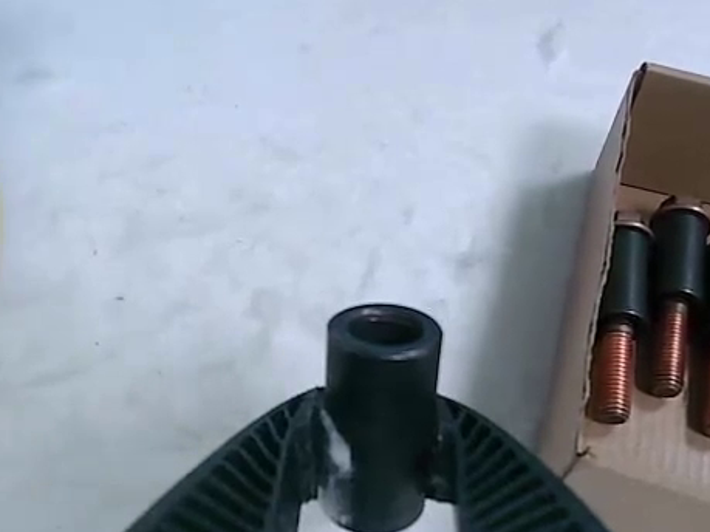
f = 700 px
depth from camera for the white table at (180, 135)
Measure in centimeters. 27.7cm
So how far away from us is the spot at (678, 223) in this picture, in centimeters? 22.6cm
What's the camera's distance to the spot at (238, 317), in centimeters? 22.6cm
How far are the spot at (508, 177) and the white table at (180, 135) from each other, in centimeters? 12.6cm
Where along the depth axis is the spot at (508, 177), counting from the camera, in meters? 0.266m
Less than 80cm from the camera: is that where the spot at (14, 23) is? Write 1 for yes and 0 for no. 1
